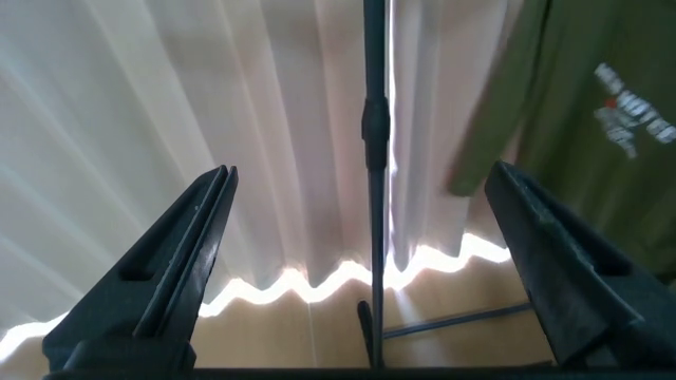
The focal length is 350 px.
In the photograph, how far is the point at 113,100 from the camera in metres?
0.633

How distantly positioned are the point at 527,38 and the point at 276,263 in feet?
2.746

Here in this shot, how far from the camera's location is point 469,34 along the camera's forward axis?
2.032 ft

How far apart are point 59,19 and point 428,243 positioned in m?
0.980

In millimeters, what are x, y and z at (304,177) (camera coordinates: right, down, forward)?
(-65, -24, 810)

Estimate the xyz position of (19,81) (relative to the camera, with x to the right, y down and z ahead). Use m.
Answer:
(-0.519, -0.176, 0.577)

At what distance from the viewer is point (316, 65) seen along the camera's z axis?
655 mm

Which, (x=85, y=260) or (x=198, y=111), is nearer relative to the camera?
(x=198, y=111)

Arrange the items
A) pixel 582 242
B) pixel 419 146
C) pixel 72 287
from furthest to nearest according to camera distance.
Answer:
pixel 72 287, pixel 419 146, pixel 582 242

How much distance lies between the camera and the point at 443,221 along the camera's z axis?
0.981m

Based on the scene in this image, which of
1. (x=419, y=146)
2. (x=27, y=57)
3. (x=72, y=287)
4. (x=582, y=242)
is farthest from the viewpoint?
(x=72, y=287)

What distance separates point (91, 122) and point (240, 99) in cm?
27.7

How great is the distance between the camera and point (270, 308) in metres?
1.076

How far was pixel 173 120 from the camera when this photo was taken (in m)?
0.668

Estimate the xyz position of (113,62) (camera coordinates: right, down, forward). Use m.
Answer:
(-0.375, -0.215, 0.593)

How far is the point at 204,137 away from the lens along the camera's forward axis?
0.685m

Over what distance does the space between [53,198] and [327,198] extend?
61.6 cm

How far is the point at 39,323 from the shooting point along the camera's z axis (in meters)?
1.121

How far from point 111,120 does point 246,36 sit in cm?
30.9

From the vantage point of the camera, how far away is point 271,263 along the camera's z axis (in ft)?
3.395

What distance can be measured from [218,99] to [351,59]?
0.259 m

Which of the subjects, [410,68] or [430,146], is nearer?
[410,68]
